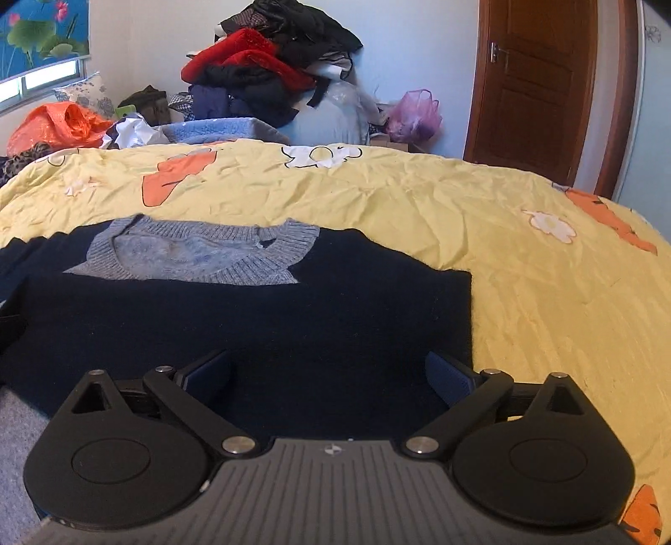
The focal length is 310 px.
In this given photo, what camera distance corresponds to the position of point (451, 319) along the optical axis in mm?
160

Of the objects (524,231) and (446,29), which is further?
(446,29)

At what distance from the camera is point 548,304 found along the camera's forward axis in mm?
177

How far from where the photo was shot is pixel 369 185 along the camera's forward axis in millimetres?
306

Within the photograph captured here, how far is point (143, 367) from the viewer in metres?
0.124

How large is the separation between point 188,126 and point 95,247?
530mm

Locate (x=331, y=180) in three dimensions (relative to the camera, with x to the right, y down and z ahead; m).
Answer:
(0.000, -0.104, 0.312)

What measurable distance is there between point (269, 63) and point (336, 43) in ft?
1.868

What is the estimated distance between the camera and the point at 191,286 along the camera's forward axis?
0.594 ft

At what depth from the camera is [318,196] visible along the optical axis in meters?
0.286

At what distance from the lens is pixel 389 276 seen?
195mm

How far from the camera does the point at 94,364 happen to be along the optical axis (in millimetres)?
120

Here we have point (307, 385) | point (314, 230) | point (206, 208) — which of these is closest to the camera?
point (307, 385)

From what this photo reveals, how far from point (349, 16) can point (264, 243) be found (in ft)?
6.835

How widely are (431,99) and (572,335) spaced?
5.672 feet

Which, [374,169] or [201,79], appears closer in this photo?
[374,169]

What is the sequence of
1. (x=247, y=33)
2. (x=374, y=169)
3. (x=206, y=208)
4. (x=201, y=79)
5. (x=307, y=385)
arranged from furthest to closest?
(x=201, y=79), (x=247, y=33), (x=374, y=169), (x=206, y=208), (x=307, y=385)

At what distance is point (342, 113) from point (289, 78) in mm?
328

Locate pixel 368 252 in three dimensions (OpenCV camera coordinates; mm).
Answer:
(26, -20, 216)

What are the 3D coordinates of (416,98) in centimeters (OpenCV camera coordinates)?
(47.3, -101.3, 147.9)

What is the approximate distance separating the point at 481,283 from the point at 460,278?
0.096 feet

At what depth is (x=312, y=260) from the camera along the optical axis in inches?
8.22

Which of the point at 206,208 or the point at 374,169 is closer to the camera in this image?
the point at 206,208
